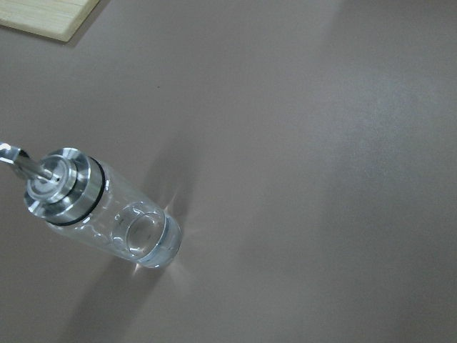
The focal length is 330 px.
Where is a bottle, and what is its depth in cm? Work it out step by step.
Location: (86, 203)
Edges: (69, 237), (105, 163)
Size in the image = sqrt((105 - 69)^2 + (237 - 163)^2) = 82 px
True size ≈ 5.8 cm
Depth = focal length * true size / size in the image = 330 * 5.8 / 82 = 23.3 cm
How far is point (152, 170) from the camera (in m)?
0.406
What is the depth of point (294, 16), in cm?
45.9
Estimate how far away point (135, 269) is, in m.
0.360
